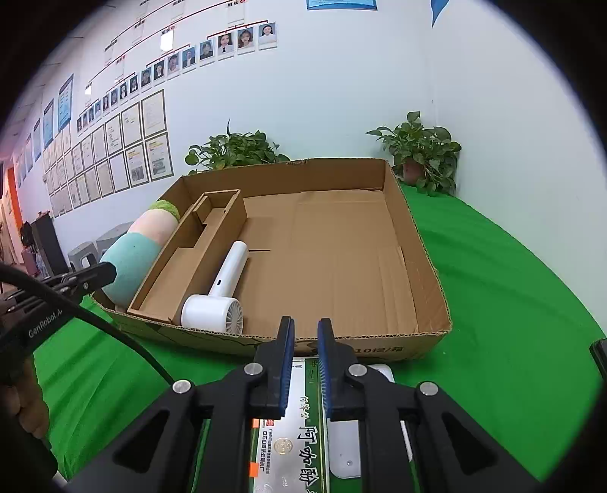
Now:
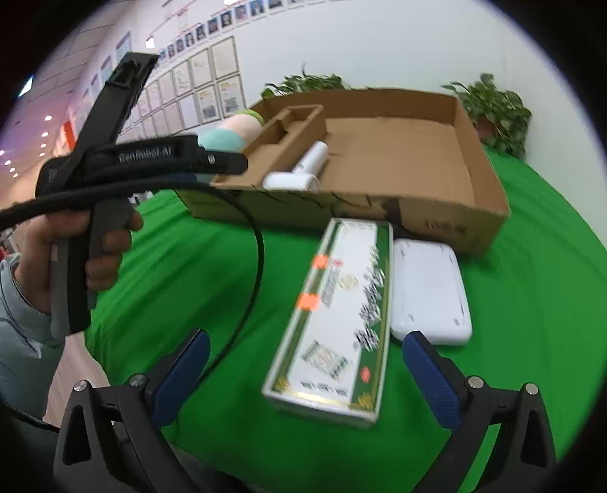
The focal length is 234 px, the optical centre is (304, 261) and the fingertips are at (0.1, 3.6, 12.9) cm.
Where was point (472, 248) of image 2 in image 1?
[412, 355]
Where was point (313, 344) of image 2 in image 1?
out of view
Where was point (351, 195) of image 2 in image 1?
[272, 341]
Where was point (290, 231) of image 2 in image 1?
[218, 357]
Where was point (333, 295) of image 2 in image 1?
[270, 460]
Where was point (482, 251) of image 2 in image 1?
[423, 354]
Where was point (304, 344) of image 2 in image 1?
out of view
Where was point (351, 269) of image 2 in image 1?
[283, 431]
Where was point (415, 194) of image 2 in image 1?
[344, 306]
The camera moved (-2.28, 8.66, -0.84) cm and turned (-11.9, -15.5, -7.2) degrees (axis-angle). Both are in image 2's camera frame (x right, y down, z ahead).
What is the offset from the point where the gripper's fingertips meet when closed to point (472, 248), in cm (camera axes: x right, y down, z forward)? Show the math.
In image 1: (412, 355)
Lens distortion: too large to triangulate
Depth by eye ≈ 19.7 cm
Right of the camera ≈ 17.5 cm
Down from the camera ≈ -1.4 cm
From the fingertips = (right, down, depth) − fingertips = (17.5, -1.4, 19.7) − (0.1, 3.6, 12.9) = (17.4, -5.0, 6.8) cm
If I closed now, would that point be between the fingertips? no
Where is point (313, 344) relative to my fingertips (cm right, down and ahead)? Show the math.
In image 1: out of view, so can't triangulate
Depth by eye ≈ 12.9 cm
Right of the camera ≈ 0.5 cm
Down from the camera ≈ 4.8 cm
From the fingertips = (right, down, depth) − fingertips = (0.5, 4.8, 12.9) − (0.1, 3.6, 12.9) = (0.4, 1.2, 0.0) cm
If I closed now, would that point be between the fingertips? maybe
